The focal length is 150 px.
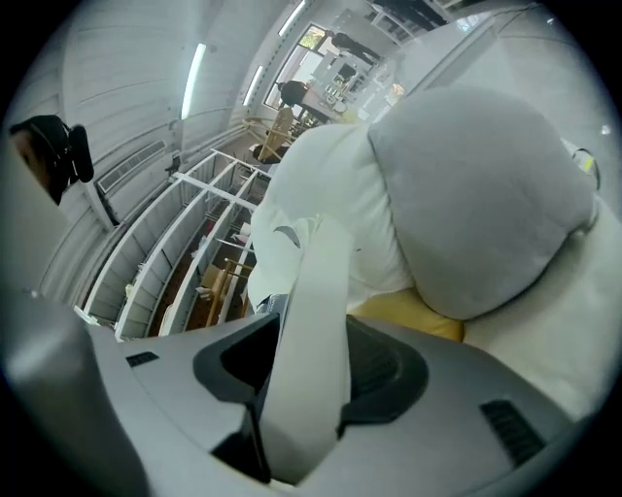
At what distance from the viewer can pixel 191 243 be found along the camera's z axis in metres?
1.983

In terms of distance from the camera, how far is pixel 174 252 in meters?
1.644

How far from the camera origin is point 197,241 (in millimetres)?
2047
